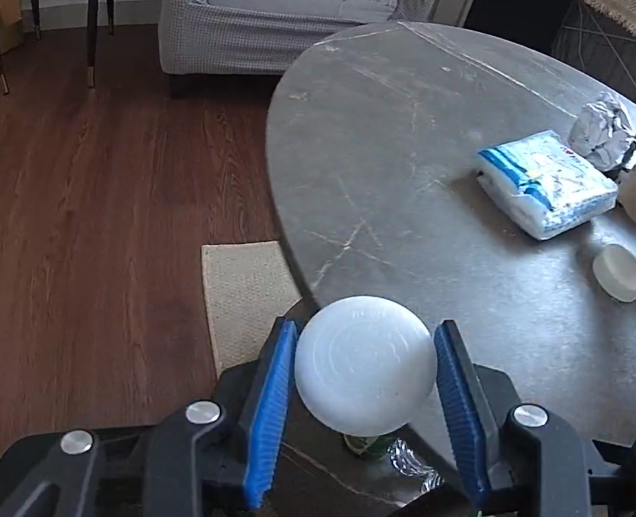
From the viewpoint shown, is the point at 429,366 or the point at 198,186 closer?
the point at 429,366

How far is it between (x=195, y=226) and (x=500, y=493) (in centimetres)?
81.5

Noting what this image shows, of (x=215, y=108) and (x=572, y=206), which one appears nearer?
(x=572, y=206)

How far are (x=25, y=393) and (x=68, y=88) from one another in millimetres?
889

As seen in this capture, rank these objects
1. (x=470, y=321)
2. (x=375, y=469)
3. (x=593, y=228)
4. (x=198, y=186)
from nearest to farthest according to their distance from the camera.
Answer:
(x=470, y=321) < (x=593, y=228) < (x=375, y=469) < (x=198, y=186)

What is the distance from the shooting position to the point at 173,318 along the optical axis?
2.291 ft

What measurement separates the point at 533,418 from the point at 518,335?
86mm

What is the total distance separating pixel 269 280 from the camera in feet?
2.564

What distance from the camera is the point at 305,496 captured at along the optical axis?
0.442 metres

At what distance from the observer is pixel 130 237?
0.782 metres

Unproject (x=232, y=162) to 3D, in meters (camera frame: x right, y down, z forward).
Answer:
(-0.196, -0.214, 0.964)

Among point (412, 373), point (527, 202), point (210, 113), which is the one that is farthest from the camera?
point (210, 113)

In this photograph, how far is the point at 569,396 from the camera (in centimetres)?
13.8

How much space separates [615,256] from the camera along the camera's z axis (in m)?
0.176

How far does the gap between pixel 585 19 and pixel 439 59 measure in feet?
5.146

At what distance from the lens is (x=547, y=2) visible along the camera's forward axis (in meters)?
1.298

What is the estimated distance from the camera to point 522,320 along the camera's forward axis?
158 mm

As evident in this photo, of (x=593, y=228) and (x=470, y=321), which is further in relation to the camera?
(x=593, y=228)

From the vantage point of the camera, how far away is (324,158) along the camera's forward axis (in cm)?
19.8

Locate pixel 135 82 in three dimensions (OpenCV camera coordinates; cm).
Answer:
(-53.7, -49.0, 111.4)

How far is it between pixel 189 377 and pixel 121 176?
48.1cm

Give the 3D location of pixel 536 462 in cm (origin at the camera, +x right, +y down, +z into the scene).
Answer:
(3.7, 3.7, 6.4)

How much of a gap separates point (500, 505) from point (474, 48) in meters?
0.389
